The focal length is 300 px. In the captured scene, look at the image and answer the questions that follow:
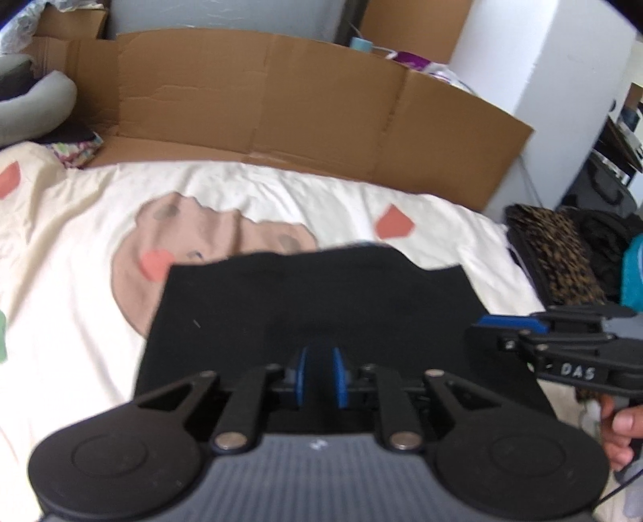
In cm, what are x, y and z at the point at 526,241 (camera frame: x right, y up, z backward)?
(34.7, 6.9, -40.2)

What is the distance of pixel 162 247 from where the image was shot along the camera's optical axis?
0.261 metres

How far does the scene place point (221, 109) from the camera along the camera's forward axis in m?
0.415

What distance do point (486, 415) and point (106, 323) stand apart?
0.838 ft

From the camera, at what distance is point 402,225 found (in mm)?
390

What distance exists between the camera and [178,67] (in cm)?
35.6

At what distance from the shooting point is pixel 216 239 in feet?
0.926

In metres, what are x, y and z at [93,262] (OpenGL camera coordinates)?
(-0.216, 0.020, -0.225)

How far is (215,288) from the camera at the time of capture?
22.2 cm

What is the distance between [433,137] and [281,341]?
402mm

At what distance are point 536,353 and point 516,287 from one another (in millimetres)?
280

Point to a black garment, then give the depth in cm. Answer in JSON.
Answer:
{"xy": [322, 305], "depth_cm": 21.1}

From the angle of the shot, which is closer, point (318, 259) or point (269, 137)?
point (318, 259)

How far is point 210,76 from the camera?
0.374 metres

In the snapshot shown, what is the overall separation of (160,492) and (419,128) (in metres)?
0.494

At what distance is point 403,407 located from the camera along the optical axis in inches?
2.89

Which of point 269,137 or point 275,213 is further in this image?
point 269,137

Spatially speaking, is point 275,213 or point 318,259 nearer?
point 318,259
